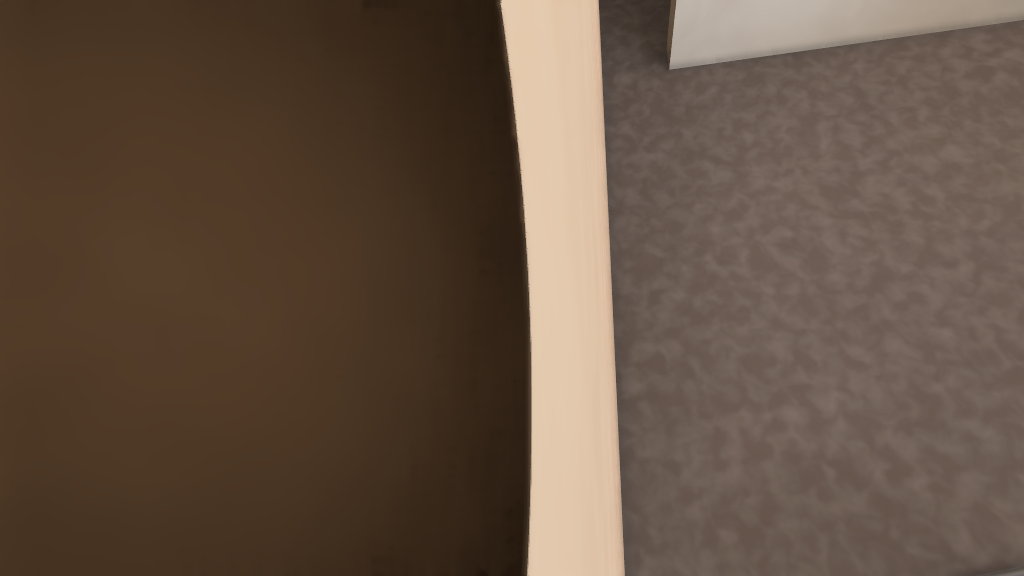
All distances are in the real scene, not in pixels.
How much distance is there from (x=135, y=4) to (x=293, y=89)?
4.3 cm

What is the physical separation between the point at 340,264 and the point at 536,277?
135mm

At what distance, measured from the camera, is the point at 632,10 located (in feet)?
5.587

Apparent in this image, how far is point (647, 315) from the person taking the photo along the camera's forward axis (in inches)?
47.30

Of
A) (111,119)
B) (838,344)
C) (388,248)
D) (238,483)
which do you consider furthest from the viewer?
(838,344)

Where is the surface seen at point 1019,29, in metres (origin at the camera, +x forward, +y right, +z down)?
(1.323, 1.457, -0.742)

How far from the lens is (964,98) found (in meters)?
1.269

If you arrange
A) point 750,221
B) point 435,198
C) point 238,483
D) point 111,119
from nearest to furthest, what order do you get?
point 111,119
point 238,483
point 435,198
point 750,221

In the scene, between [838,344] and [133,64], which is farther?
[838,344]

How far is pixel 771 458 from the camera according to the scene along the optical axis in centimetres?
100.6

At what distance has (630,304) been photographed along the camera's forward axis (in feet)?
4.016

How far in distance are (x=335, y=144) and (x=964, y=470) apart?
51.50 inches

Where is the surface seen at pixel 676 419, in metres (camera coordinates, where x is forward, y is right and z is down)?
(1.081, 0.386, 0.308)

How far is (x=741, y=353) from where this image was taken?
1112 millimetres

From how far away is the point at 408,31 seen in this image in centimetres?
20.5

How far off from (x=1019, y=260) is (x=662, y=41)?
1159 mm

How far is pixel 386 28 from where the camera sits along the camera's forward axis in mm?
184

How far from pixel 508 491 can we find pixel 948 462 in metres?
1.088

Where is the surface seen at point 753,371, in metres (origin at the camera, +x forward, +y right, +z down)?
(1.089, 0.571, 0.197)

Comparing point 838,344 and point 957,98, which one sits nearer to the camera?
point 838,344

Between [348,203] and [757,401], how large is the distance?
1136mm

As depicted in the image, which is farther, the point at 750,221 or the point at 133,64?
the point at 750,221

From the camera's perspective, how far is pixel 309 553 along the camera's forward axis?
4.92 inches
